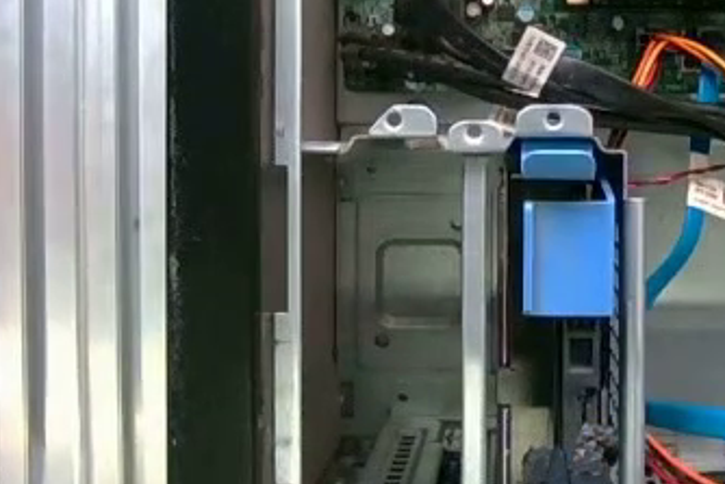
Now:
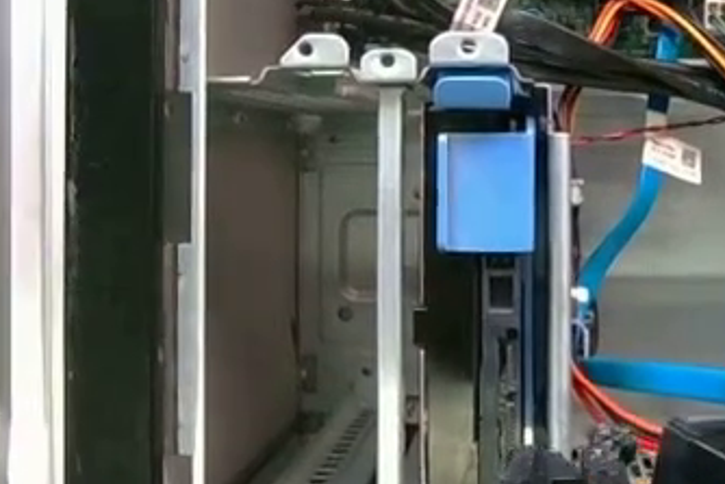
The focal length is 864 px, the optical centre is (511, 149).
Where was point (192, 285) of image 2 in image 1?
[288, 351]
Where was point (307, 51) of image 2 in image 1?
[395, 121]
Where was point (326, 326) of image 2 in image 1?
[363, 353]
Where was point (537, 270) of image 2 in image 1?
[612, 327]
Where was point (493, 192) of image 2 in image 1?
[575, 258]
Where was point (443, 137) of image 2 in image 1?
[529, 206]
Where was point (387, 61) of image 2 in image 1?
[474, 132]
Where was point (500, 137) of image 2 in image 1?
[582, 206]
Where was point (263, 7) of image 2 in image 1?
[315, 49]
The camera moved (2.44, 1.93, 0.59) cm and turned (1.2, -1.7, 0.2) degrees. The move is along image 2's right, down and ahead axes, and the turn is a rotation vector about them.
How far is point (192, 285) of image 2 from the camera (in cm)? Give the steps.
Match in image 1: (288, 351)
Lens distortion: small
With the camera's turn undone = (288, 351) rotated by (-1.2, 1.7, -0.2) degrees = (315, 369)
Shift in x = 315 - 192 = 123 px
Pixels from centre = 315 - 511 = -196 px
Depth = (focal length · move right - pixels from centre · move ahead) / shift = (864 · 2.44 - (-196) · 0.59) / 123 = (2108.16 - (-115.64)) / 123 = 2223.8 / 123 = 18.1 cm
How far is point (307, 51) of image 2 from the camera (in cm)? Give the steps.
Match in image 1: (395, 121)
Lens distortion: small
With the camera's turn undone = (395, 121) rotated by (-1.2, 1.7, -0.2) degrees = (421, 140)
Shift in x = 421 - 307 = 114 px
Pixels from centre = 421 - 511 = -90 px
Depth = (focal length · move right - pixels from centre · move ahead) / shift = (864 · 2.44 - (-90) · 0.59) / 114 = (2108.16 - (-53.1)) / 114 = 2161.26 / 114 = 19.0 cm
